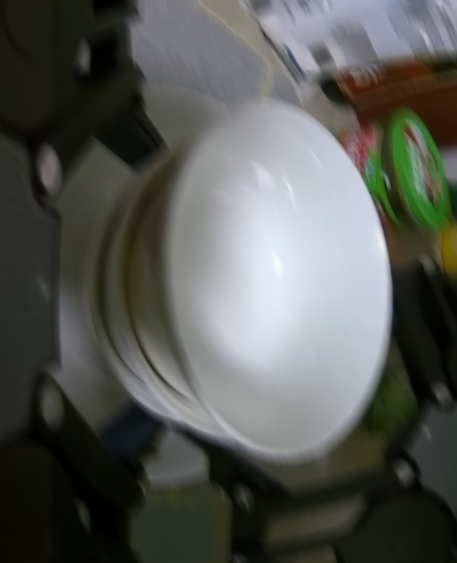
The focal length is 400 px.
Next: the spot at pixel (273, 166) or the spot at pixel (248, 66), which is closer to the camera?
the spot at pixel (273, 166)
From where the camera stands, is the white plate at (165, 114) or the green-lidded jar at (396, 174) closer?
the white plate
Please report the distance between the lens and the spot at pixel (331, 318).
15.2 cm
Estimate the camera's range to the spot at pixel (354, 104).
33.9 cm
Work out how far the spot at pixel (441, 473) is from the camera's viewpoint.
12.7 cm
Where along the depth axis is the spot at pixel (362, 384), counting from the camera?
13.7 cm
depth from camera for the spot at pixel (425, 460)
13.0 cm
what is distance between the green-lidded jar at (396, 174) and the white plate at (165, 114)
18.1 cm
